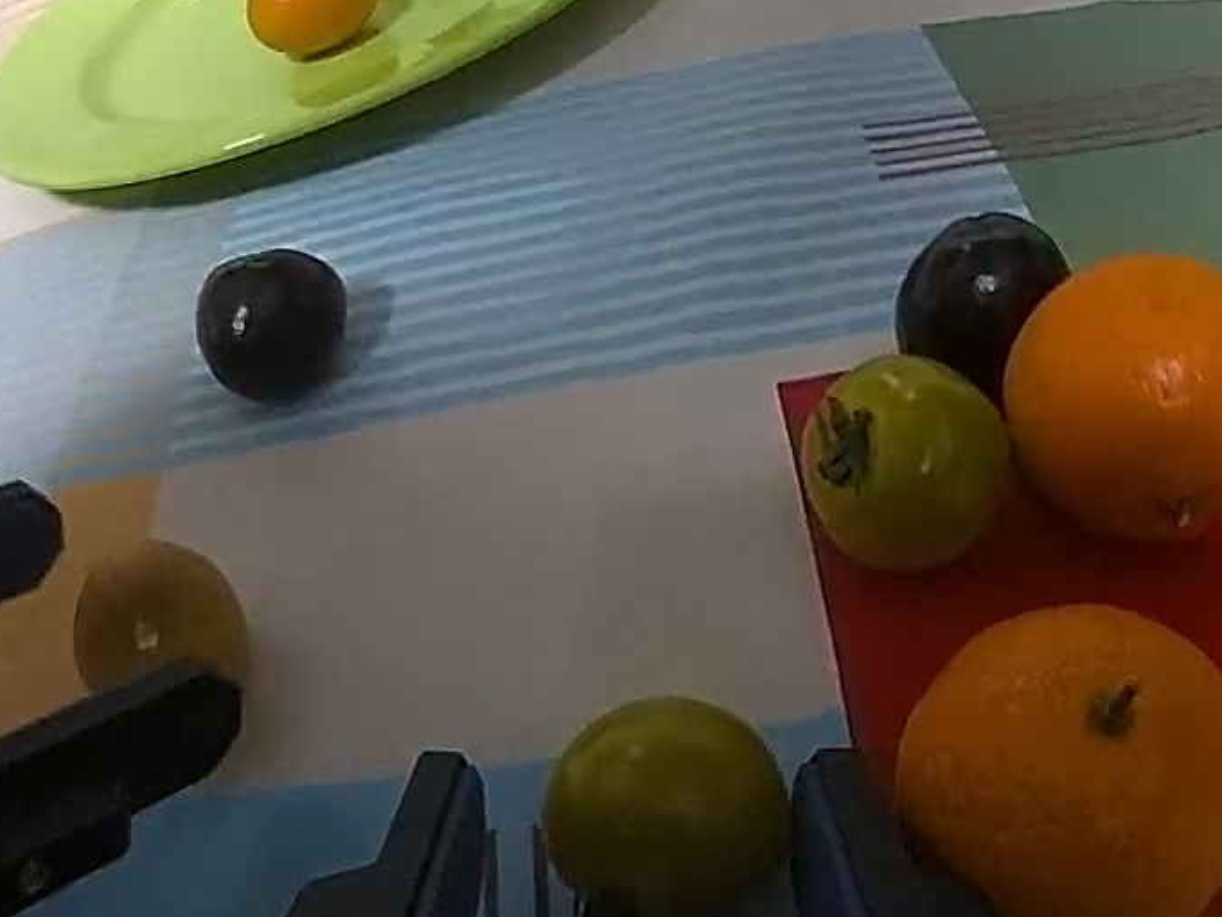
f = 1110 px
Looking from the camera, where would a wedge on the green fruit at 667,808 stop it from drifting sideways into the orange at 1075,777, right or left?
right
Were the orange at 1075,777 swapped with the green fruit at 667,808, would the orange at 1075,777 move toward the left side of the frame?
yes
